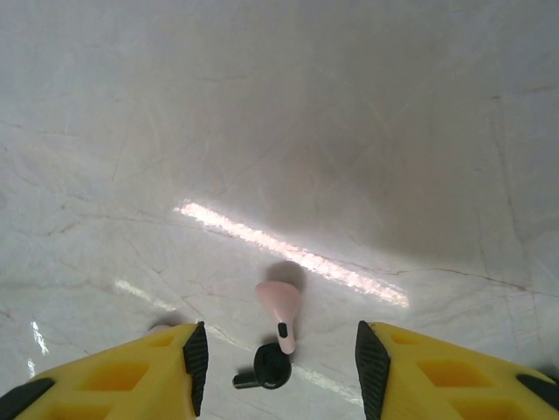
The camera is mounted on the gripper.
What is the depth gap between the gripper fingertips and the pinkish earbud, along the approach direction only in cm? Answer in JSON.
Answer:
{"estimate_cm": 3.0}
